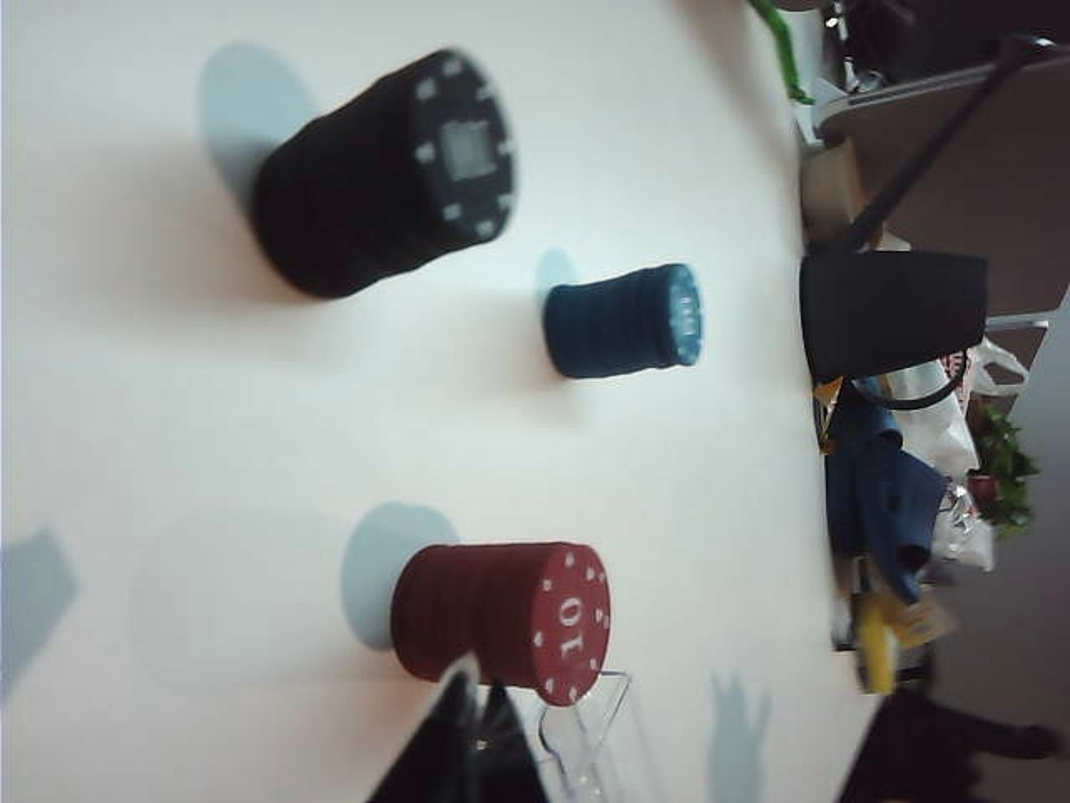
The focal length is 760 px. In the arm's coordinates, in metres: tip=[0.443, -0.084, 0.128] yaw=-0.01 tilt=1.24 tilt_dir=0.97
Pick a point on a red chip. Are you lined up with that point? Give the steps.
Red chip: pixel (525, 606)
Where the gripper would land if it went straight down: (76, 699)
Gap right in the picture ≈ 0.081 m
Gap up in the picture ≈ 0.024 m
Picture right, in the arm's axes = (cos(yaw), sin(yaw)) = (cos(-0.01), sin(-0.01)) = (1.000, -0.010)
Picture up, in the arm's axes = (-sin(yaw), cos(yaw)) = (0.010, 1.000)
Move = gap right × picture right + gap up × picture up = 0.081 × (1.000, -0.010) + 0.024 × (0.010, 1.000) = (0.081, 0.023) m
New position = tip + move = (0.443, -0.084) + (0.081, 0.023) = (0.524, -0.061) m
Distance to move = √(0.081² + 0.023²) = 0.084 m
Lined up (within 0.02 m)? 0.084 ≥ 0.02, so no
